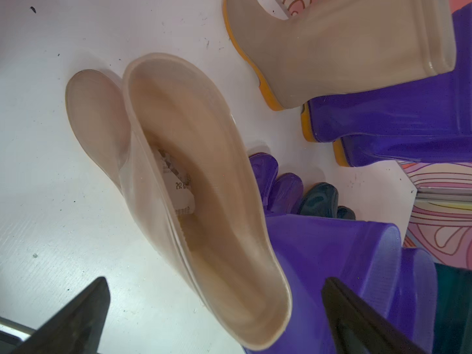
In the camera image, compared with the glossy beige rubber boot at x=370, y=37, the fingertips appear lower.
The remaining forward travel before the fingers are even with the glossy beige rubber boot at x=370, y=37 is 26.9 centimetres.
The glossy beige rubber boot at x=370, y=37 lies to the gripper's right.
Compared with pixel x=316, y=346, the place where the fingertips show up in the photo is higher.
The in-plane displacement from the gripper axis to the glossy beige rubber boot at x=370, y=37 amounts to 20.8 centimetres right and 10.1 centimetres up.
